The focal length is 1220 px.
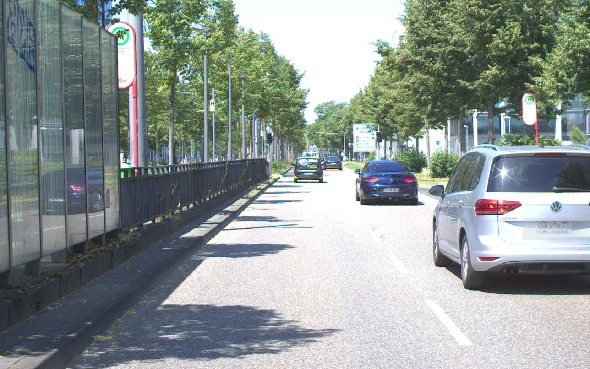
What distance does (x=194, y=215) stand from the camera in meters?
23.4

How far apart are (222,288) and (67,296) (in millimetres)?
3176

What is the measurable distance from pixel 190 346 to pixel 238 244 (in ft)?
36.5

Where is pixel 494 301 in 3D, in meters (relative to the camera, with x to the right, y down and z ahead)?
(2.15, 1.26, 13.12)

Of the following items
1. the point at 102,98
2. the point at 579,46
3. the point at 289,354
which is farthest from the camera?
the point at 579,46

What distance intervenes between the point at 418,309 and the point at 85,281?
339 centimetres

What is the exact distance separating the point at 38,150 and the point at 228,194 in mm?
23564

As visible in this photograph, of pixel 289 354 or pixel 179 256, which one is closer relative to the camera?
pixel 289 354

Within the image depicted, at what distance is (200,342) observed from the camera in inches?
404

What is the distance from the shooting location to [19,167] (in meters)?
10.5

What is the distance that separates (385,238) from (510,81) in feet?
95.5

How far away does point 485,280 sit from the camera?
42.5 feet

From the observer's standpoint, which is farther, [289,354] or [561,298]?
[561,298]

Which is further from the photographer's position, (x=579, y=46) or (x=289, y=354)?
(x=579, y=46)

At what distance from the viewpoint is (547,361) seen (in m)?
9.27

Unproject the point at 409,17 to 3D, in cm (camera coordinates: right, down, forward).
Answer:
(631, -910, 6676)

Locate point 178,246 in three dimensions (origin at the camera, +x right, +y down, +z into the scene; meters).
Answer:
(-1.77, 0.94, 18.51)

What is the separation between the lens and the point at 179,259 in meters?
16.5

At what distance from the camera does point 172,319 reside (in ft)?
38.0

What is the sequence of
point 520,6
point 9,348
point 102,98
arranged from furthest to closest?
point 520,6 → point 102,98 → point 9,348

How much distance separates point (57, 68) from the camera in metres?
12.1

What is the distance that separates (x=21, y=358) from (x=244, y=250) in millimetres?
11370

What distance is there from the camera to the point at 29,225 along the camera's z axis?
10.7 meters
